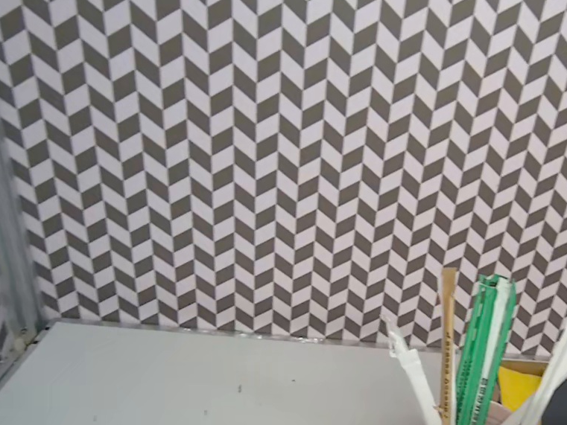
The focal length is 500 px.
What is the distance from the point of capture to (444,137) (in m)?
0.594

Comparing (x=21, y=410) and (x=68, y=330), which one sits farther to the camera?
(x=68, y=330)

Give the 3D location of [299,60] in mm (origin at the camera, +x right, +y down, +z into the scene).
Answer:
(27, -147, 593)

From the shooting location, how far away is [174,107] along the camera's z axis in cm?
62.5

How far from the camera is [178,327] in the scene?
2.314 ft

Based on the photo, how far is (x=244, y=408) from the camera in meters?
0.549

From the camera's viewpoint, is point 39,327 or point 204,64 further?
point 39,327

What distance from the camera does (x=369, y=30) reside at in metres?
0.574

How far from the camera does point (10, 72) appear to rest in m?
0.630

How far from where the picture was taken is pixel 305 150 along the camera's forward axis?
62.0cm

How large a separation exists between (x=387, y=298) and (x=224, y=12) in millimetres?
363

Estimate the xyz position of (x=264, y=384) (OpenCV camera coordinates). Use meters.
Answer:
(-0.021, 0.198, 0.589)

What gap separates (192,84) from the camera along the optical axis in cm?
61.5

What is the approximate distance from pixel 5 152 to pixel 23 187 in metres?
0.039

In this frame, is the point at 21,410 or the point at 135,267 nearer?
the point at 21,410

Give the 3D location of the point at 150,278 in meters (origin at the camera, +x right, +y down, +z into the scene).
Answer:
(-0.166, 0.090, 0.692)

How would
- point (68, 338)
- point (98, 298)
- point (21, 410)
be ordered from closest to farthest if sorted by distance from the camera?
1. point (21, 410)
2. point (68, 338)
3. point (98, 298)

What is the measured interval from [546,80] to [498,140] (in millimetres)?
79

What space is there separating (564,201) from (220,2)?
45.2 centimetres

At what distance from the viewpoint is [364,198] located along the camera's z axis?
0.628 meters

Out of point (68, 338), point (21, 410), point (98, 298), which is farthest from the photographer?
point (98, 298)

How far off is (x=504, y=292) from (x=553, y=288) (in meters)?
0.302

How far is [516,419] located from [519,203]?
0.312 metres
